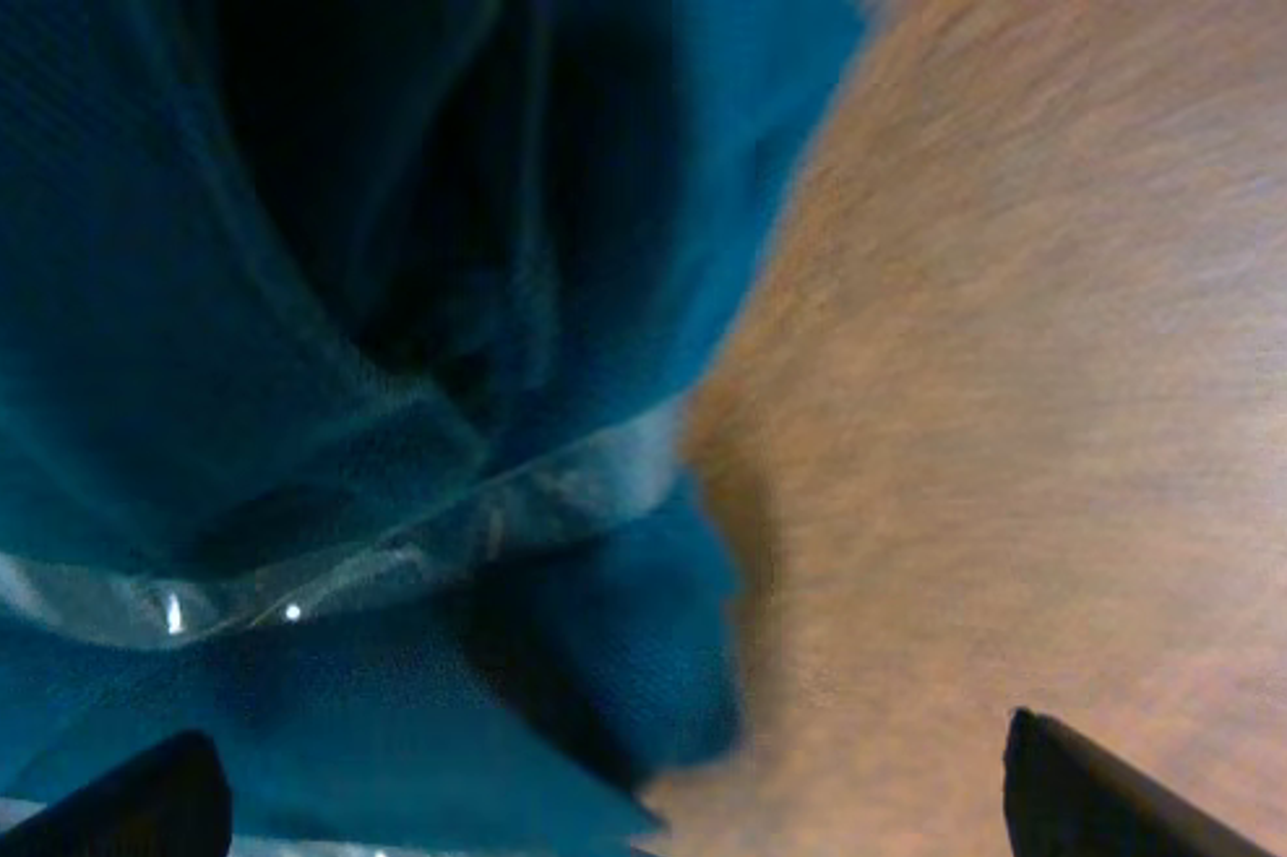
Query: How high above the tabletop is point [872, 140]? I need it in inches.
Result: about 0.0 in
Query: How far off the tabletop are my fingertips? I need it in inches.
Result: about 3.4 in
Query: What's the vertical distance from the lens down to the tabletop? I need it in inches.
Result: about 6.5 in
